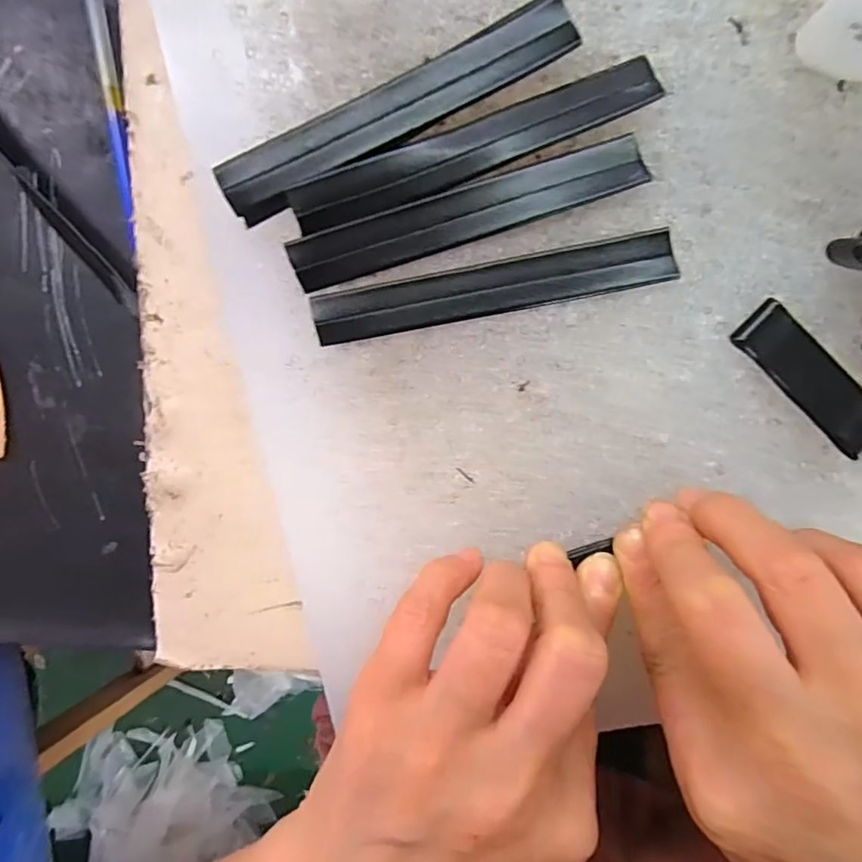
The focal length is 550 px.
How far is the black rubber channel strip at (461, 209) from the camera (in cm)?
17.4
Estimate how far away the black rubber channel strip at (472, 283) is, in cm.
17.6
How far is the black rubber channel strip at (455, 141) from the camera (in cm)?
17.0
